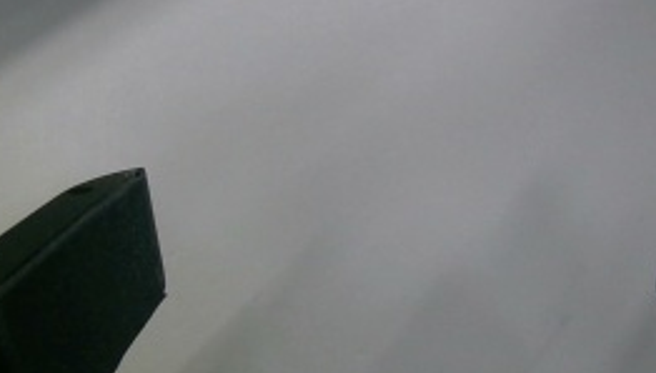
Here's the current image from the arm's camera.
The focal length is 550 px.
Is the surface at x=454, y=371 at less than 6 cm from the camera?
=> no
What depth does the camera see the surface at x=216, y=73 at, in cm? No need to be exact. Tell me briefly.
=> The surface at x=216, y=73 sits 16 cm from the camera.
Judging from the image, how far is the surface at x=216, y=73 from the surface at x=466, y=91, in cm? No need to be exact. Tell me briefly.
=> The Euclidean distance from the surface at x=216, y=73 to the surface at x=466, y=91 measures 7 cm.
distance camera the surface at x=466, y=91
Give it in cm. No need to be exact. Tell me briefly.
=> In this image, the depth of the surface at x=466, y=91 is roughly 15 cm.
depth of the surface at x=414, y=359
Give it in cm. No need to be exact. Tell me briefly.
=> The camera sees the surface at x=414, y=359 at a depth of 12 cm.
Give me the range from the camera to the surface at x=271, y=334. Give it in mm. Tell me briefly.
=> The surface at x=271, y=334 is at a depth of 125 mm.
